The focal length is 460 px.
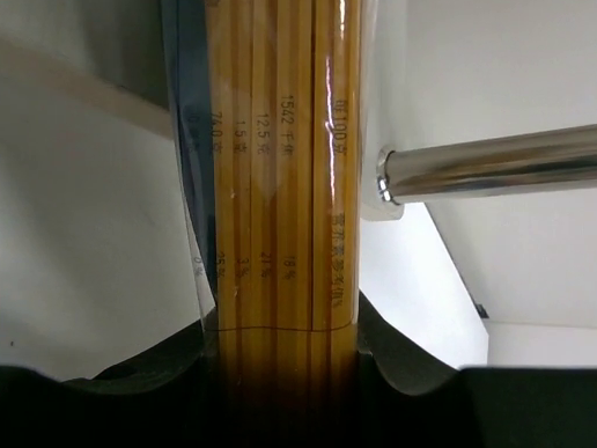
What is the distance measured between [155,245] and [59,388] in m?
0.16

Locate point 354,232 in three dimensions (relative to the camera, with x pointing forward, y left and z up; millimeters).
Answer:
(79, -10, -1)

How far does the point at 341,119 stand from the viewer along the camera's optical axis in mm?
74

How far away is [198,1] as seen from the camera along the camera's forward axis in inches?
2.96

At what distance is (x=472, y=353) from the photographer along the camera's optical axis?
63.2 cm

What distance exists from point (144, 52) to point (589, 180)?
0.528 ft

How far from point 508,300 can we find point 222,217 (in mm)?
682

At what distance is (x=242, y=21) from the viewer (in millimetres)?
72

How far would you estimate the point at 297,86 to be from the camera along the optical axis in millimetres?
72

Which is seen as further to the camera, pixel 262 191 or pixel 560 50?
pixel 560 50

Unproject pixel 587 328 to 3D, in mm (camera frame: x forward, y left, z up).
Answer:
(661, -437, -158)

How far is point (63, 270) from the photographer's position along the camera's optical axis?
15.8cm

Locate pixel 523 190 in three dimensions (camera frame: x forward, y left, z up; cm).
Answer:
(18.3, -9.3, 1.4)

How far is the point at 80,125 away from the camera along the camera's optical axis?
168 millimetres

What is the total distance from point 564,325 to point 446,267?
0.29m

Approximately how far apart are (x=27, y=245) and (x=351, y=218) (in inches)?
4.76

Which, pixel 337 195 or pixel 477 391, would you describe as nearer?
pixel 477 391

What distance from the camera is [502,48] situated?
1.124 feet

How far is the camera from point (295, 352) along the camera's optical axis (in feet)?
0.26

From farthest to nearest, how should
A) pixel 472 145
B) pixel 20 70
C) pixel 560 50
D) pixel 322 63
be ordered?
pixel 560 50 > pixel 472 145 > pixel 20 70 > pixel 322 63

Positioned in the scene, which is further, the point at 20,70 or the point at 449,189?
the point at 449,189

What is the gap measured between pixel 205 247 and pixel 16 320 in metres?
0.10

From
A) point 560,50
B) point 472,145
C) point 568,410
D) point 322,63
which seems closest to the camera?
point 568,410
